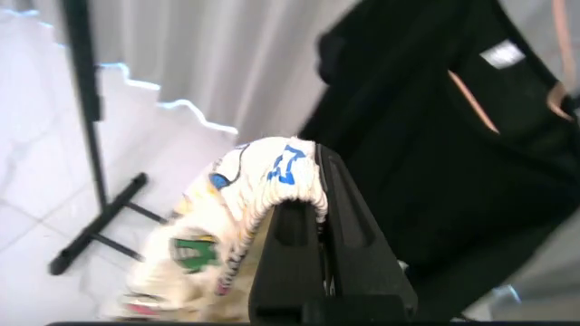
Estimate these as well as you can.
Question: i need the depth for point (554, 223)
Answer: Approx. 31.4 centimeters

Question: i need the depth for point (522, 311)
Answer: Approx. 123.7 centimeters

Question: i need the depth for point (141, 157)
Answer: Approx. 114.8 centimeters

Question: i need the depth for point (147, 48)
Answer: Approx. 126.1 centimeters

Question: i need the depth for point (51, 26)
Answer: Approx. 136.3 centimeters

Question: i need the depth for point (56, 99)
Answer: Approx. 116.1 centimeters

